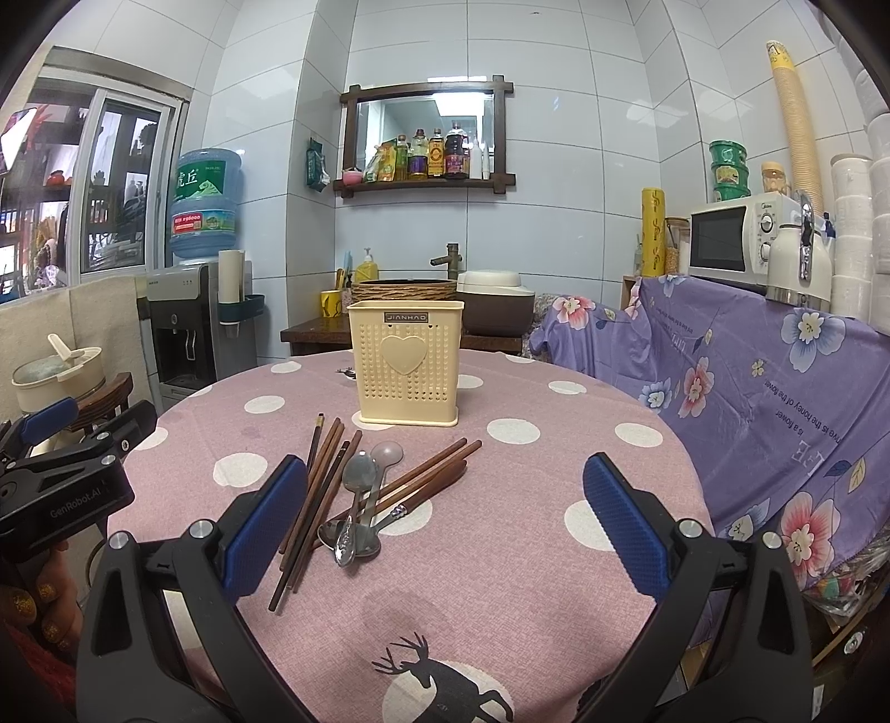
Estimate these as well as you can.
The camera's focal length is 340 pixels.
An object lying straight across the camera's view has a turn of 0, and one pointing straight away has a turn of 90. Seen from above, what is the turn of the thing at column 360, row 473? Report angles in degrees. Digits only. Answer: 89
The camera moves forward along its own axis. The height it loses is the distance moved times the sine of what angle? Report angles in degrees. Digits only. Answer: 16
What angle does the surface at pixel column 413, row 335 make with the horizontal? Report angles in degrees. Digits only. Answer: 89
